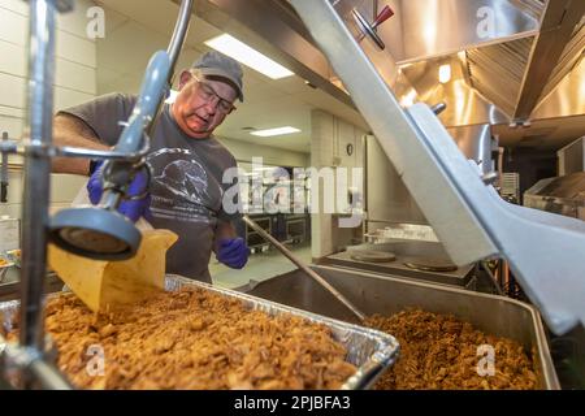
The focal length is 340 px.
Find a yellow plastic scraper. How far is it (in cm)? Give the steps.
Location: (116, 273)
Endpoints: (65, 282), (164, 263)
Apparent size = √((164 − 65)² + (282 − 263)²) = 101 px
Actual size ≈ 20.0 cm
Depth = focal length × actual size ÷ apparent size = 340 × 20.0 ÷ 101 = 67.3 cm
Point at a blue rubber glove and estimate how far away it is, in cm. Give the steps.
Location: (126, 204)
Endpoints: (89, 181), (150, 204)
Apparent size = √((150 − 89)² + (204 − 181)²) = 65 px
Actual size ≈ 13.5 cm
Depth = focal length × actual size ÷ apparent size = 340 × 13.5 ÷ 65 = 70.6 cm
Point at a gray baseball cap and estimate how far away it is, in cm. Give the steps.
Location: (221, 69)
Endpoints: (202, 56), (242, 83)
Apparent size = √((242 − 202)² + (83 − 56)²) = 48 px
Actual size ≈ 16.2 cm
Depth = focal length × actual size ÷ apparent size = 340 × 16.2 ÷ 48 = 114.8 cm
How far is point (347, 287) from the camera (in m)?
1.24
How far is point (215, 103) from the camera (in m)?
1.19
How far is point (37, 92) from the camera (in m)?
0.42
